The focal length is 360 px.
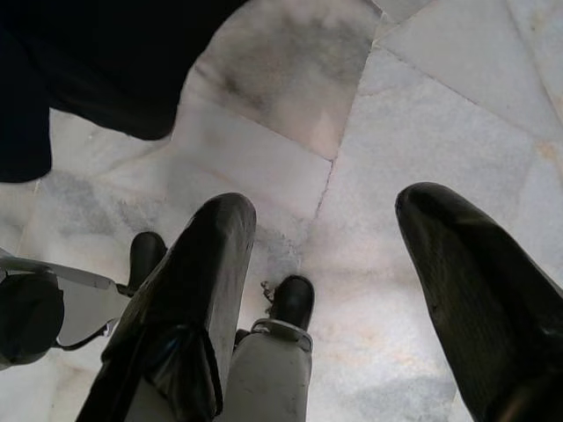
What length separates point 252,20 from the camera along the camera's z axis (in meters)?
0.659

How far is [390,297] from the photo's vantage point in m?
0.630

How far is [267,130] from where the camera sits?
65.3 cm

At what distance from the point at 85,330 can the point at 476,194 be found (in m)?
0.627

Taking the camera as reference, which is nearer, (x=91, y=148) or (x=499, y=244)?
(x=499, y=244)

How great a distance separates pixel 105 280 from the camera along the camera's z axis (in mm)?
439

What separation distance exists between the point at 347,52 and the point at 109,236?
0.554 m

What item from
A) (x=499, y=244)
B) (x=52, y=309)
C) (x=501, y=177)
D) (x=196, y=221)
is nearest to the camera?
(x=499, y=244)

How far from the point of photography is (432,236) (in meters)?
0.080

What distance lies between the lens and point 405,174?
0.634 meters

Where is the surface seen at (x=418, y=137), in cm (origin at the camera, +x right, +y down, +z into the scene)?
(24.4, -12.1, 63.4)

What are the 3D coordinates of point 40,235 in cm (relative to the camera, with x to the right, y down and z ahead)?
(-45.9, 5.6, 68.5)

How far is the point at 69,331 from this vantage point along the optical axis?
0.390m

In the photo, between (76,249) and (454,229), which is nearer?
(454,229)

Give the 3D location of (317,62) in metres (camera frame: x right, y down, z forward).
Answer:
(0.067, -0.259, 0.649)

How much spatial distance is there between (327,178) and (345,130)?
0.092 m

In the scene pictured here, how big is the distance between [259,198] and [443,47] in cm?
42.3

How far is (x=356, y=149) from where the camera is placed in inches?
25.24

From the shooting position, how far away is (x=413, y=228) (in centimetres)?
9.0

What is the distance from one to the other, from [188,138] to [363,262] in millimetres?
389

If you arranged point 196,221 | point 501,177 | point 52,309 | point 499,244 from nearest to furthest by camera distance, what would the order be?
point 499,244
point 196,221
point 52,309
point 501,177

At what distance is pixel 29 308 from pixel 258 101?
47.3 centimetres
